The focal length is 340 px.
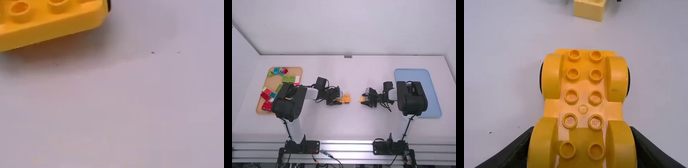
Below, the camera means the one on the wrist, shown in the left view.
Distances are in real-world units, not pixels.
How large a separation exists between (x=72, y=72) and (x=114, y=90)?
2.2 cm

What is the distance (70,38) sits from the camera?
0.170 meters

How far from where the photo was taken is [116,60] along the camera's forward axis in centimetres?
16.0

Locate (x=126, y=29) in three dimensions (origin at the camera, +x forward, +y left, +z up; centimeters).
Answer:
(17.3, -0.7, 2.7)

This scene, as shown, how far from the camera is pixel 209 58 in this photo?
15.9 cm

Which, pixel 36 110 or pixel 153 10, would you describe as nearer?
pixel 36 110

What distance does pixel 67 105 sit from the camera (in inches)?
5.65

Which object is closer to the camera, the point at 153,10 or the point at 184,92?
the point at 184,92

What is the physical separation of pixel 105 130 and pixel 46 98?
30 mm

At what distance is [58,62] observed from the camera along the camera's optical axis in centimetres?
16.0

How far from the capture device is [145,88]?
148 millimetres

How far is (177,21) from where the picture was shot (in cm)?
17.6

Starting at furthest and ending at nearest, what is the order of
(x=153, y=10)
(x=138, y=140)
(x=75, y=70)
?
1. (x=153, y=10)
2. (x=75, y=70)
3. (x=138, y=140)

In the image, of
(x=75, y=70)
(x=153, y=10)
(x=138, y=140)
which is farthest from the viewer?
(x=153, y=10)

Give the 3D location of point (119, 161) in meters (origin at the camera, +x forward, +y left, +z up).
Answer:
(0.127, -0.003, -0.029)

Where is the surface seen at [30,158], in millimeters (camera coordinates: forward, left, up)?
(128, 31, -28)

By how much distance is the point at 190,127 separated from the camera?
0.135 m

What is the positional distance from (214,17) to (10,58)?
0.103 meters

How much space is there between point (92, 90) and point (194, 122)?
44 mm

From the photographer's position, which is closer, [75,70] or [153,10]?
[75,70]

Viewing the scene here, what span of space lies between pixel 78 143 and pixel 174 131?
0.038 metres

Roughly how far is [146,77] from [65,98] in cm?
3.7

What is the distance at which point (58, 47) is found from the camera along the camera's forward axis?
0.166m
